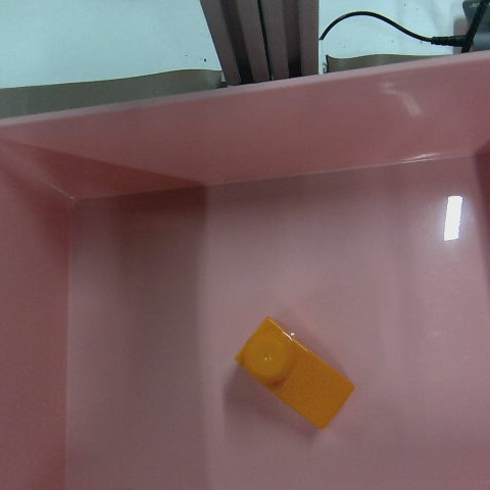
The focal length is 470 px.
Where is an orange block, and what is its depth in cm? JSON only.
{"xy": [276, 359], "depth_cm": 24.6}
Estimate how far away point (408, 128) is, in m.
0.273
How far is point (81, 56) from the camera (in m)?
0.510
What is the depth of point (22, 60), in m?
0.521
